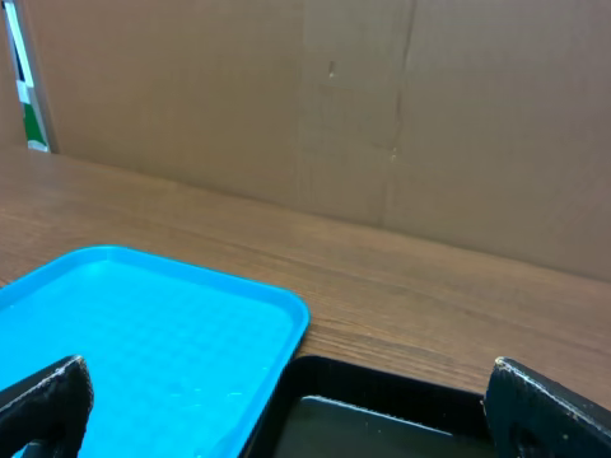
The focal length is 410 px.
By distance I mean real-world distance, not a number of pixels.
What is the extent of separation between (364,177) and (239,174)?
227 millimetres

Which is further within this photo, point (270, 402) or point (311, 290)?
point (311, 290)

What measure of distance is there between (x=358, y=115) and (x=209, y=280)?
324mm

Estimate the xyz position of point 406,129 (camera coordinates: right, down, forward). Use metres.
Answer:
(0.142, -0.141, 0.589)

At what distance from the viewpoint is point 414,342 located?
0.412 meters

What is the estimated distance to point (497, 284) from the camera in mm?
531

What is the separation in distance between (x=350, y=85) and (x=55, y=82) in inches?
25.68

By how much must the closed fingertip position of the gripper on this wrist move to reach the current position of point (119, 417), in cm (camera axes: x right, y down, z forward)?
(-13.4, 10.6, 20.4)

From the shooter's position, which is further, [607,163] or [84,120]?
[84,120]

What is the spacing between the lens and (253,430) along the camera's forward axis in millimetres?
290

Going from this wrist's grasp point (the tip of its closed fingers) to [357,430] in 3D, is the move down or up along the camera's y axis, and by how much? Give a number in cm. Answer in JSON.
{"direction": "down", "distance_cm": 11.5}

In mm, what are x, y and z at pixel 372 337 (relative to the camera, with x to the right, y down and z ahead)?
(66, 108, 415)

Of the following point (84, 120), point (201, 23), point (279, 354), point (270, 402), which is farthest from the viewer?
point (84, 120)

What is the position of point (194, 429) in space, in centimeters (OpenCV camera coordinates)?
(-8.1, 14.6, 29.6)

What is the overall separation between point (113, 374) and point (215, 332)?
0.316ft

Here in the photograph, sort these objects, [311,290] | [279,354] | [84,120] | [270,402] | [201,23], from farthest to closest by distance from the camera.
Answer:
[84,120]
[201,23]
[311,290]
[279,354]
[270,402]

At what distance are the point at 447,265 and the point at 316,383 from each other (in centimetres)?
31.1

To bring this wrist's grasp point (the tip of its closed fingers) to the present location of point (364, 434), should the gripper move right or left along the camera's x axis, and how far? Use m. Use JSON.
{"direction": "right", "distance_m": 0.048}

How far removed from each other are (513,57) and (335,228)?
32.5 cm

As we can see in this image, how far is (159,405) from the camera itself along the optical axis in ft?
1.025

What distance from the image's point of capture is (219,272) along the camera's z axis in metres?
0.468

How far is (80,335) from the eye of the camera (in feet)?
1.228

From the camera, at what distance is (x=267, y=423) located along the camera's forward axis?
0.284m

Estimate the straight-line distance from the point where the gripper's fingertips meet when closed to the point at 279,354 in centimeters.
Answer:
29.1

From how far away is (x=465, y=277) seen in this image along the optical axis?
53.8 centimetres

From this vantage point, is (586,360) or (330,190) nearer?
(586,360)

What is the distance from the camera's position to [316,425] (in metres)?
0.307
